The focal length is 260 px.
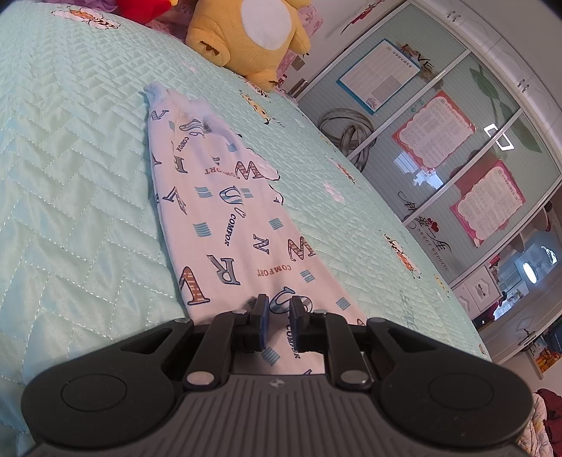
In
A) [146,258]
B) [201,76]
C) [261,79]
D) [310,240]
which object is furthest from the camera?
[261,79]

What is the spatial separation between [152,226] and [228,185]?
8.3cm

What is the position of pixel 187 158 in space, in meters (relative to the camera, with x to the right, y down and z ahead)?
(-0.065, -0.059, 0.177)

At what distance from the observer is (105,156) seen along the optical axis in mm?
122

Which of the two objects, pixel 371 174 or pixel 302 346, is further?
pixel 371 174

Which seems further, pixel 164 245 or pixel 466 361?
pixel 164 245

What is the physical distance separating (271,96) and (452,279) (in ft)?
6.216

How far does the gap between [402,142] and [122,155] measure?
6.624ft

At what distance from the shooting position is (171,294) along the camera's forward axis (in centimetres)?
10.7

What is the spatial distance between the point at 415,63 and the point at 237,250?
2216mm

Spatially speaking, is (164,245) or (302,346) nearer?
(302,346)

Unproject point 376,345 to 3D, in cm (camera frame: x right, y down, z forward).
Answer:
(3.3, 3.5, 7.7)

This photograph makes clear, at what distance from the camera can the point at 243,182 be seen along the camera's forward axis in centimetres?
21.2

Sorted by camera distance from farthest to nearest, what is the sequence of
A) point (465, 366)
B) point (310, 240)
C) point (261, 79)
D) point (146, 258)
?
point (261, 79) → point (310, 240) → point (146, 258) → point (465, 366)

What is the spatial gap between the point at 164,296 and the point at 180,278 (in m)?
0.012

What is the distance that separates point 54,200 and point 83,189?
1.8cm

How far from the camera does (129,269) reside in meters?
0.098

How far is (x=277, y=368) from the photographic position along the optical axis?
0.119m

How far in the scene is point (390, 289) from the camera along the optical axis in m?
0.327

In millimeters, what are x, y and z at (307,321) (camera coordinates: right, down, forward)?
(12, 34, 102)

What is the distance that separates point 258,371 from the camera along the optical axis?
0.368ft

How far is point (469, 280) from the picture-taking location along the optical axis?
5.468 ft

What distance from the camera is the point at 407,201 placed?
5.925 feet
